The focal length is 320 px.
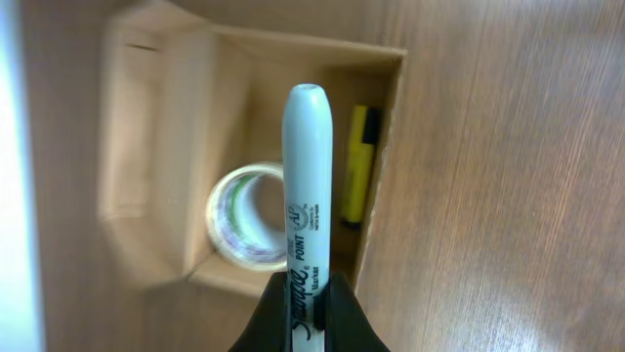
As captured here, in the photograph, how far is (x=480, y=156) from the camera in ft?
0.968

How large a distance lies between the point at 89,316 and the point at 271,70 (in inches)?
15.00

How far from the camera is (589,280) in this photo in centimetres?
30.2

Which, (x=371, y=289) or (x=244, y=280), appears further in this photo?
(x=371, y=289)

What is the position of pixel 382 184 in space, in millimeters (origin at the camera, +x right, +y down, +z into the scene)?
(68, 7, 313)

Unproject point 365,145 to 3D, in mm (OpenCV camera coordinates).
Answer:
(48, -29, 296)

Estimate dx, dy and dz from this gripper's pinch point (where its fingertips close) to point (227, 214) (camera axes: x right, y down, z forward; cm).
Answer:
(-7.3, -0.1, 17.6)

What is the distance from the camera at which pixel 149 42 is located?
31.9cm

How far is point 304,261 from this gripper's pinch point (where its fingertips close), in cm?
1.7

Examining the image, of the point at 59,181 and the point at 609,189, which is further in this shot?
the point at 59,181

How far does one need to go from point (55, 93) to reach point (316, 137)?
1.319ft

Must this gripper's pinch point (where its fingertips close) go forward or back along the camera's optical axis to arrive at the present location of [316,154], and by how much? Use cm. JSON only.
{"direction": "back", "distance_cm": 1.9}

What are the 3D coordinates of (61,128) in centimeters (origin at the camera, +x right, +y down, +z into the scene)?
(-28.4, -5.4, 35.2)

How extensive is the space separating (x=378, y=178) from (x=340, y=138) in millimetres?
53

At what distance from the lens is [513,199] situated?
11.73 inches

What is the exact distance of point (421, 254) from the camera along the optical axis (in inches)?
12.63

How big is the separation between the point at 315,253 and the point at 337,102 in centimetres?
24.0

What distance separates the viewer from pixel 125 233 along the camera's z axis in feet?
1.202

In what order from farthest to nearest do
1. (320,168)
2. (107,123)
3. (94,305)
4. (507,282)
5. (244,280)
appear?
(94,305)
(107,123)
(507,282)
(244,280)
(320,168)

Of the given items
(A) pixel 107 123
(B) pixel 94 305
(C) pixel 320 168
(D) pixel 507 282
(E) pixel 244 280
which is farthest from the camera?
(B) pixel 94 305

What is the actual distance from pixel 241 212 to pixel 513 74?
0.891 ft

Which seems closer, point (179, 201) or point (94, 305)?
point (179, 201)

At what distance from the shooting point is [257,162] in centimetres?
32.7

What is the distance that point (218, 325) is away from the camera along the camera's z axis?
0.371 meters

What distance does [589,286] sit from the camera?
0.303m

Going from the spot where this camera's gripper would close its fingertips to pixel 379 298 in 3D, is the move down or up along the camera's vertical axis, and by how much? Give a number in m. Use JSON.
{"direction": "down", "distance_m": 0.096}

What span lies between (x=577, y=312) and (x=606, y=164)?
147 mm
